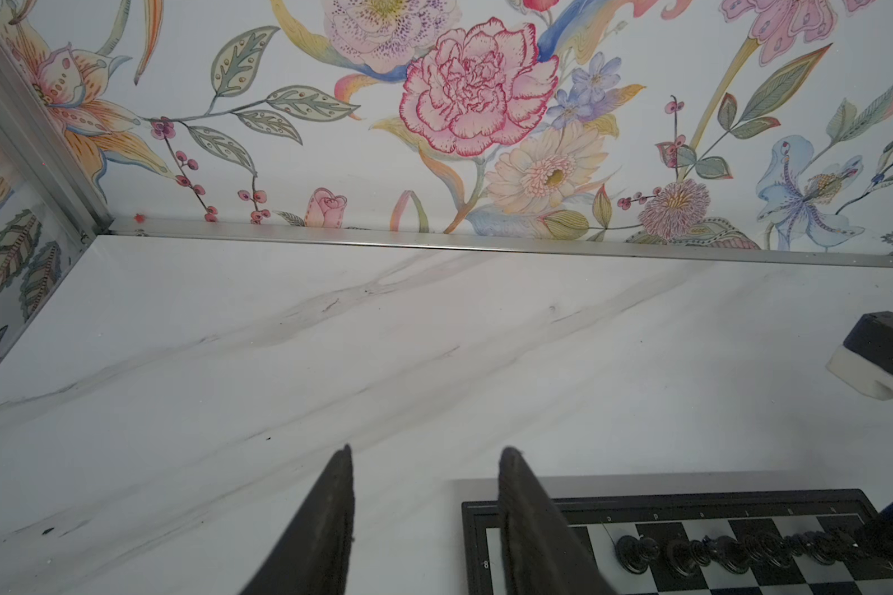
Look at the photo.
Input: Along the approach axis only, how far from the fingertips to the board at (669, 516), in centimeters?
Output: I'd say 10 centimeters.
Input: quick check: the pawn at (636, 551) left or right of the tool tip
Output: It's right for the pawn at (636, 551).
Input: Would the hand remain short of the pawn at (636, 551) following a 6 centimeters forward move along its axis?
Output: yes
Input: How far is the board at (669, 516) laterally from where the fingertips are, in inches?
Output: 7 inches right, roughly.
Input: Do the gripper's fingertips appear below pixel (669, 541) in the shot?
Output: No.
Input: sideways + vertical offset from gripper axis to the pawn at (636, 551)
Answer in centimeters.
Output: Move the gripper 14 centimeters right and 18 centimeters down.
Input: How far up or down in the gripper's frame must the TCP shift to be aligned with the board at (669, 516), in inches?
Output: You'd move 7 inches down.
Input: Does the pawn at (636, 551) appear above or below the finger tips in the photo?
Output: In the photo, the pawn at (636, 551) is below the finger tips.
